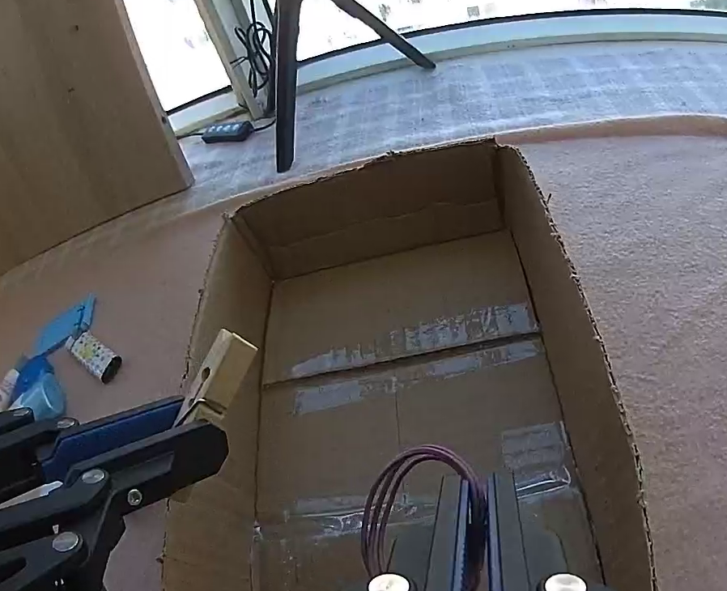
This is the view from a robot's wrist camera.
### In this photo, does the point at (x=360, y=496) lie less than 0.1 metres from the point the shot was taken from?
No.

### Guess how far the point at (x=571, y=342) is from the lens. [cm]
Its depth is about 19.1 centimetres.

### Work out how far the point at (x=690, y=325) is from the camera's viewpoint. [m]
Close to 0.218 metres.

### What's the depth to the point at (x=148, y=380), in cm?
It's about 32.4 centimetres away.

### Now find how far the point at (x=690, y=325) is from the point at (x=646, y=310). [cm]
Around 2.5 centimetres, point to point.

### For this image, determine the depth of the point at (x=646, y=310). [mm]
The point at (x=646, y=310) sits about 233 millimetres away.

